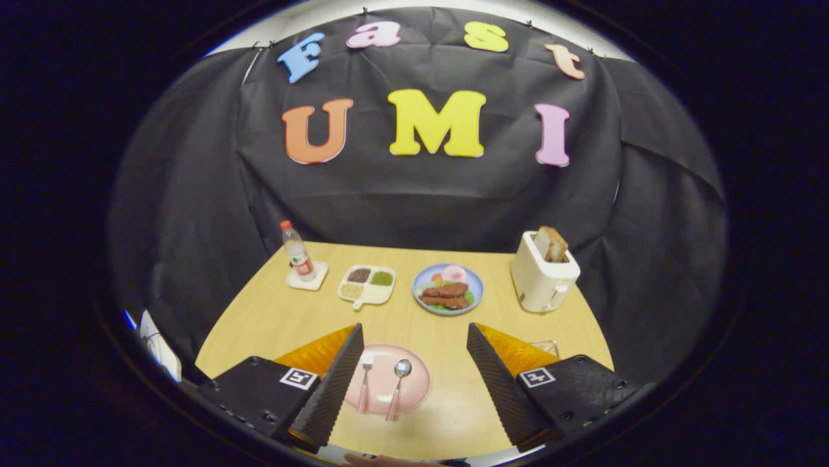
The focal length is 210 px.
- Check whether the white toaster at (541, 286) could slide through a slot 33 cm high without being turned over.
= Yes
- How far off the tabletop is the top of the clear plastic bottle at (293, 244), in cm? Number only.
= 22.0
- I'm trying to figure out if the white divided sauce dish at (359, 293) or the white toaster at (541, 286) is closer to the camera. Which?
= white toaster
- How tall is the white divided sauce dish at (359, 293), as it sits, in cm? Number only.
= 1.5
